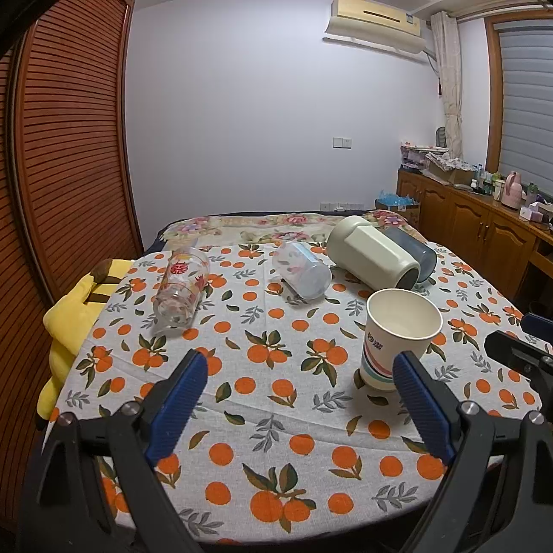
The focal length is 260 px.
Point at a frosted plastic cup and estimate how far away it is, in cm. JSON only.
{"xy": [309, 277], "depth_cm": 34.8}
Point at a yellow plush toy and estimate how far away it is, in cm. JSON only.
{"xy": [82, 314], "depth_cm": 40.7}
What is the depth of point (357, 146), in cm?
208.2
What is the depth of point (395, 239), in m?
0.427
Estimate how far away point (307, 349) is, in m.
0.287
